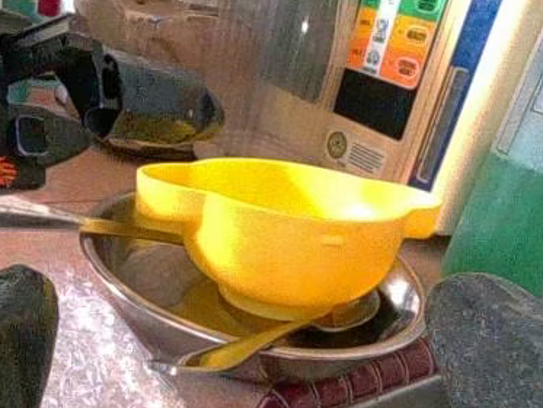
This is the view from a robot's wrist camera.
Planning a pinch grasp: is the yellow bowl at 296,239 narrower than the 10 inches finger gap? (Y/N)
Y
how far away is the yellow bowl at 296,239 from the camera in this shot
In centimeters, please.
I'd estimate 23.9 centimeters.
